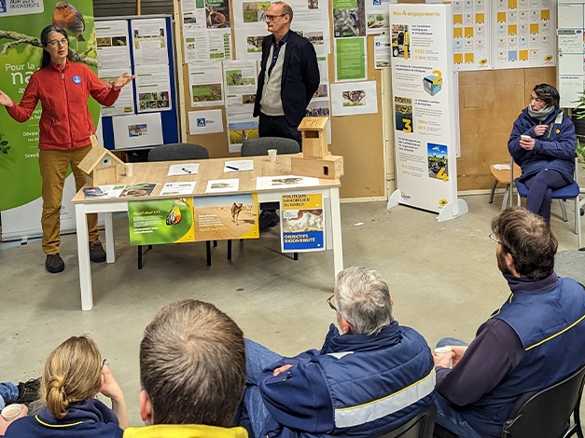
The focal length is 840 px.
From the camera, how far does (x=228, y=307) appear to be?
5677 mm

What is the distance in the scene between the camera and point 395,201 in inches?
313

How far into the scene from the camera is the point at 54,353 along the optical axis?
2.79 m

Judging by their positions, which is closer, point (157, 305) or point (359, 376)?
point (359, 376)

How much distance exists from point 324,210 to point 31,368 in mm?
2122

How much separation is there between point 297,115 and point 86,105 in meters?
1.81

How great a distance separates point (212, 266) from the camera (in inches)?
256

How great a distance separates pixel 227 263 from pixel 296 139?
1.44 metres

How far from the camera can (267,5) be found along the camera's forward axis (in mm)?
7731

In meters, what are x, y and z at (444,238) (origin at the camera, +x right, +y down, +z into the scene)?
(1.25, 0.16, 6.94)

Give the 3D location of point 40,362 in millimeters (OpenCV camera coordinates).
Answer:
(-1485, 850, 4964)

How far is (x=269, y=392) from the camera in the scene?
2.75 metres

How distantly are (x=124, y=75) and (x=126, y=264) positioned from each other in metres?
1.51

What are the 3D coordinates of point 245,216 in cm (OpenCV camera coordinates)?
(-31, -2, 555)

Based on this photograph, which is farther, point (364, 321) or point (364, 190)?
point (364, 190)

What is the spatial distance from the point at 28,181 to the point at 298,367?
17.1 ft

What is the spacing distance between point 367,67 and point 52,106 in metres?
2.98

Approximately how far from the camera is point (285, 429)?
9.04 ft

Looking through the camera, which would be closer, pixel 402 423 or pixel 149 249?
pixel 402 423

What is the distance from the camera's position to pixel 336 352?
2800 mm

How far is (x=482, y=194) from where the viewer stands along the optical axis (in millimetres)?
8160

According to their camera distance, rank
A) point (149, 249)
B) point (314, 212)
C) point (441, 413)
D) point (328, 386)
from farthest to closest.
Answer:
point (149, 249) > point (314, 212) > point (441, 413) > point (328, 386)

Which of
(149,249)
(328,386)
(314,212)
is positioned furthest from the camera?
(149,249)
